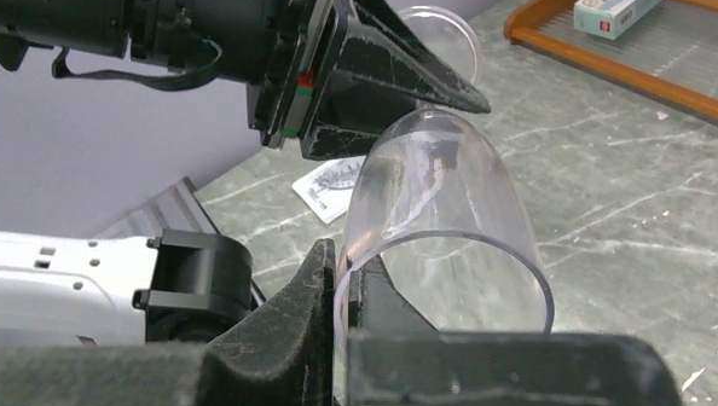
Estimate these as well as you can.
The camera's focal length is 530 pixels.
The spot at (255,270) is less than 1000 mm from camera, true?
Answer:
Yep
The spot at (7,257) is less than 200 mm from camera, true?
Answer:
Nope
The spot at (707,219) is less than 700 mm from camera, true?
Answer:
Yep
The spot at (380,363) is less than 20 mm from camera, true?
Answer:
Nope
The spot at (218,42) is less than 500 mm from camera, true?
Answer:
Yep
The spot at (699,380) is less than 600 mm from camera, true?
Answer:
Yep
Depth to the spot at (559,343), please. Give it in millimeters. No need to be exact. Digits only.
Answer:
34
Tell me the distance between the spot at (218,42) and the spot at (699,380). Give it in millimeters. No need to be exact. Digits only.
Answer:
380
